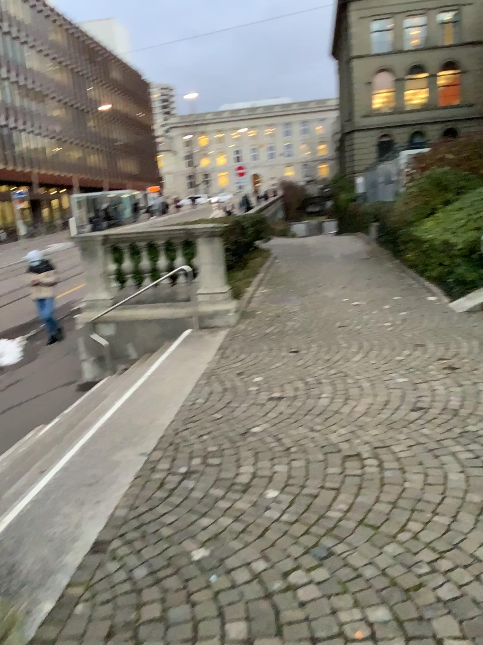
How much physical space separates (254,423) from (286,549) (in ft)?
5.01

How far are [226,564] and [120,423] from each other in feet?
6.68

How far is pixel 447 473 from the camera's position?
302 cm

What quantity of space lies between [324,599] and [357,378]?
2791 mm

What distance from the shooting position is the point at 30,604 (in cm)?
222

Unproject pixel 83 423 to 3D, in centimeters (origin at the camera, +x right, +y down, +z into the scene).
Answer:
(-130, 89, 440)

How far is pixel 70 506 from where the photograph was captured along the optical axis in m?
3.06

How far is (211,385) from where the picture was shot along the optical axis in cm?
486

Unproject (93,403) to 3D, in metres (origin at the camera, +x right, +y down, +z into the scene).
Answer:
(-1.35, 0.80, 4.88)

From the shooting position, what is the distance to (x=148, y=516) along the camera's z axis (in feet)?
9.49

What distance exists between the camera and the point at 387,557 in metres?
2.34

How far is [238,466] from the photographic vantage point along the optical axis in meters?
3.35

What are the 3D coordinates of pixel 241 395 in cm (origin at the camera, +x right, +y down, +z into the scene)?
(1, 69, 457)

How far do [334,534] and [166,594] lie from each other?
83 cm

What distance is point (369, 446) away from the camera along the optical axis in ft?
11.2

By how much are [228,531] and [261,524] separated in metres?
0.17

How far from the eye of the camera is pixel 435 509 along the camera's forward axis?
266cm
